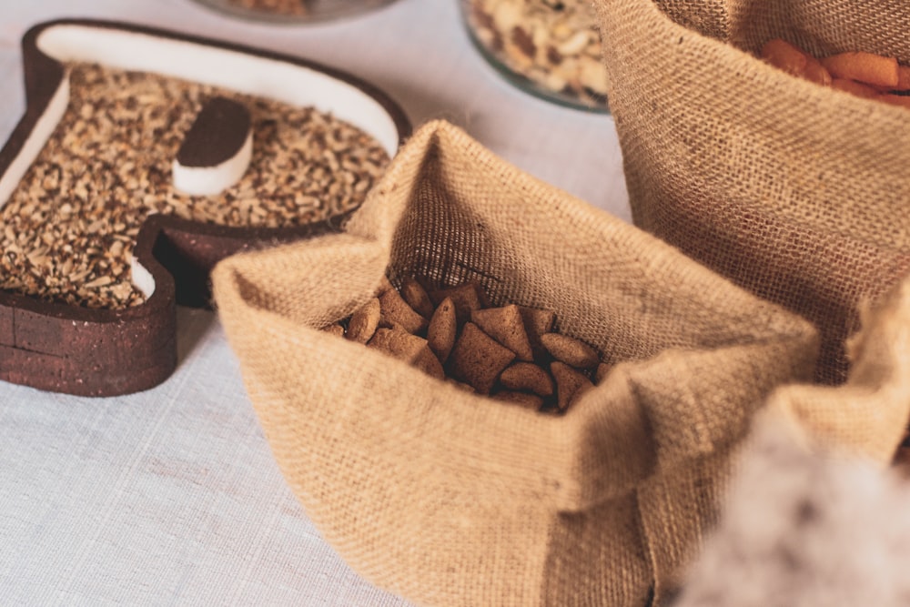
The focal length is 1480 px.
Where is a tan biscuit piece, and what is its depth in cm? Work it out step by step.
Pixel: (408, 349)
Edges: (375, 332), (444, 373)
Span in pixels = sqrt((444 - 375)^2 + (373 - 332)^2) = 80 px
True span ≈ 2.1 cm
Depth = focal length * true span / span in pixels = 1480 * 2.1 / 80 = 38.9 cm
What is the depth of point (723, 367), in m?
0.342
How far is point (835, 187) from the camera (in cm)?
37.4
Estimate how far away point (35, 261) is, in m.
0.451
